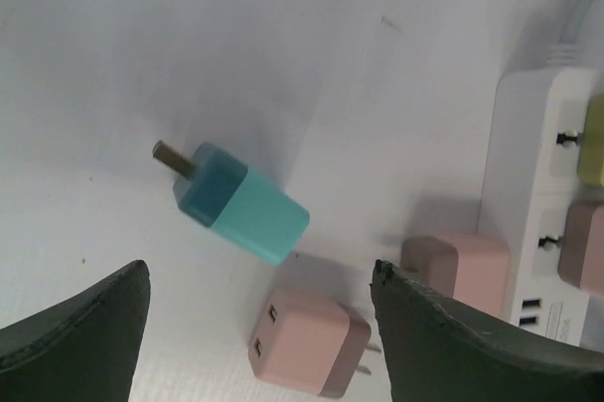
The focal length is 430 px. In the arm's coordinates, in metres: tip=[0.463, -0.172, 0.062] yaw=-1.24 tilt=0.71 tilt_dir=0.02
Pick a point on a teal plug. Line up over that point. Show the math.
Teal plug: at (228, 197)
Going straight down, the gripper lands at: (252, 260)
Gap right in the picture ≈ -0.008 m
Gap up in the picture ≈ 0.025 m
Picture right, in the arm's axes = (cos(yaw), sin(yaw)) = (cos(-1.24), sin(-1.24)) = (0.325, -0.946)
Picture up, in the arm's axes = (-sin(yaw), cos(yaw)) = (0.946, 0.325)
Move = gap right * picture right + gap up * picture up = -0.008 * (0.325, -0.946) + 0.025 * (0.946, 0.325) = (0.021, 0.016) m
New position = tip + move = (0.463, -0.172) + (0.021, 0.016) = (0.484, -0.156) m
Length of the move = sqrt(0.021^2 + 0.016^2) = 0.026 m
Lined up to begin with (within 0.02 m)? 0.026 >= 0.02, so no
